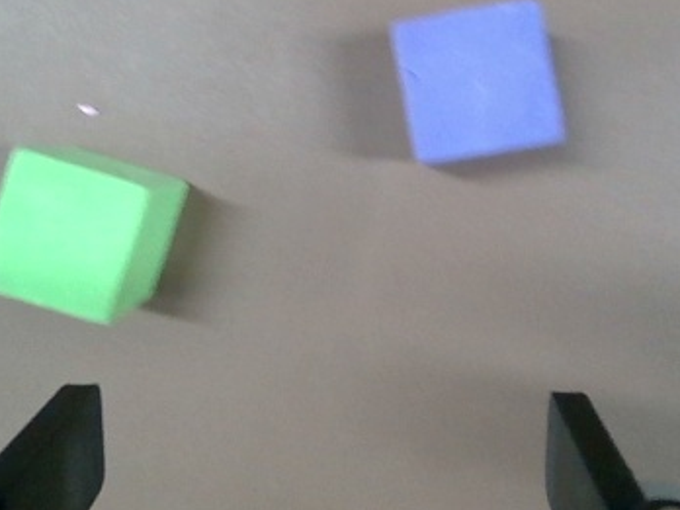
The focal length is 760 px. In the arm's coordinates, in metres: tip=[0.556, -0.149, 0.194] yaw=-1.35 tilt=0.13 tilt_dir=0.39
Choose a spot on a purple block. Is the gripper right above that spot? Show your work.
Purple block: pixel (473, 65)
Spot straight below the gripper: (363, 290)
Offset right in the image ~ 0.049 m
Offset up in the image ~ 0.099 m
Image right, in the arm's axes = (cos(yaw), sin(yaw)) = (cos(-1.35), sin(-1.35)) = (0.219, -0.976)
Image up, in the arm's axes = (-sin(yaw), cos(yaw)) = (0.976, 0.219)
Move = offset right * image right + offset up * image up = 0.049 * (0.219, -0.976) + 0.099 * (0.976, 0.219) = (0.107, -0.026) m
Target = tip + move = (0.556, -0.149) + (0.107, -0.026) = (0.663, -0.175) m
Length of the move = sqrt(0.107**2 + (-0.026)**2) = 0.110 m
Lined up (within 0.02 m)? 0.110 >= 0.02, so no
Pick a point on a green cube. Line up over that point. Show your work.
Green cube: pixel (83, 223)
Spot straight below the gripper: (363, 290)
Offset right in the image ~ -0.111 m
Offset up in the image ~ 0.038 m
Image right, in the arm's axes = (cos(yaw), sin(yaw)) = (cos(-1.35), sin(-1.35)) = (0.219, -0.976)
Image up, in the arm's axes = (-sin(yaw), cos(yaw)) = (0.976, 0.219)
Move = offset right * image right + offset up * image up = -0.111 * (0.219, -0.976) + 0.038 * (0.976, 0.219) = (0.013, 0.117) m
Target = tip + move = (0.556, -0.149) + (0.013, 0.117) = (0.569, -0.032) m
Length of the move = sqrt(0.013**2 + 0.117**2) = 0.118 m
Lined up to begin with (within 0.02 m)? 0.118 >= 0.02, so no
